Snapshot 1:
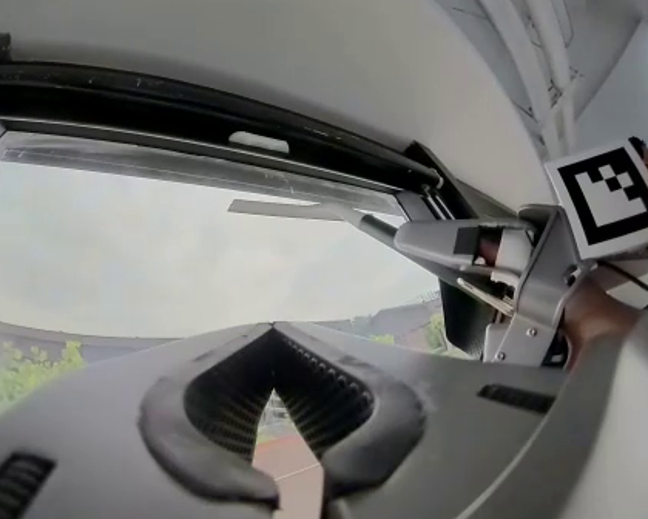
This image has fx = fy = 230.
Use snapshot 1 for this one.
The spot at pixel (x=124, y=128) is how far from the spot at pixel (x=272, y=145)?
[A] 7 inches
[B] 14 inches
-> A
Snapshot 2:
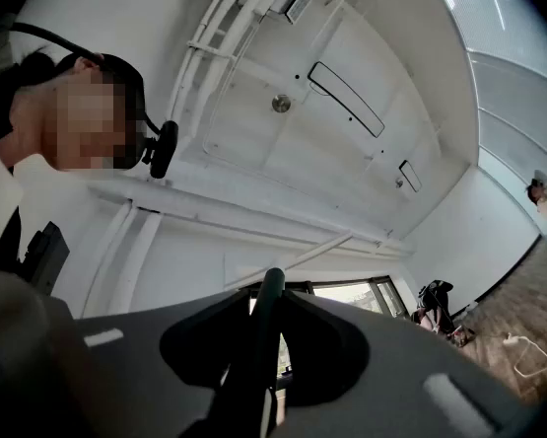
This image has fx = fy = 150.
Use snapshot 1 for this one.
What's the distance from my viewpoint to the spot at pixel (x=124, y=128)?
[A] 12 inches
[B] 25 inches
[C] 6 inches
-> C
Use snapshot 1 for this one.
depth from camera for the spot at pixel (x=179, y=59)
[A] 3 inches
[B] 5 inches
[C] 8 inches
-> C
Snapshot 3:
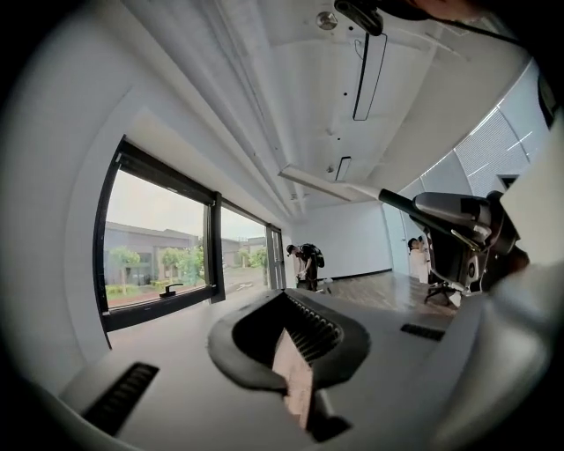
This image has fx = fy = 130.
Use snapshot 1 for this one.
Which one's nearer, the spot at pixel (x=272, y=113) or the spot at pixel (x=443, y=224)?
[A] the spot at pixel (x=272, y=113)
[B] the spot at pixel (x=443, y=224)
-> B
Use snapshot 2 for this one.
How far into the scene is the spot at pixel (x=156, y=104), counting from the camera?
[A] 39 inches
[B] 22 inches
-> A
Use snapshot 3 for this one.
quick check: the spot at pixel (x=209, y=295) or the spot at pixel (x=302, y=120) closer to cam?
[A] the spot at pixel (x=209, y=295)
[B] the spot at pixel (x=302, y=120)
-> A
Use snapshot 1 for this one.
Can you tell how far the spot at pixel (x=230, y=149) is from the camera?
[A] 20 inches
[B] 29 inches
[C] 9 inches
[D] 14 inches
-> C
